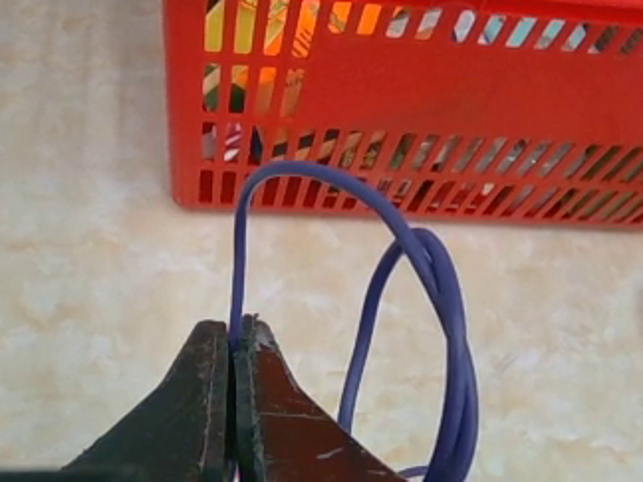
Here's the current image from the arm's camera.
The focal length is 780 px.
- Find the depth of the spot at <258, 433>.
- Estimated at 90 millimetres.
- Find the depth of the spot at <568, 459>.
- Estimated at 502 millimetres.
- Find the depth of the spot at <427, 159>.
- Estimated at 502 millimetres.
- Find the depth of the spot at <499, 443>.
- Estimated at 497 millimetres.
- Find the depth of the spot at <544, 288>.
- Estimated at 574 millimetres.
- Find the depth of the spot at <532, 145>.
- Estimated at 500 millimetres.
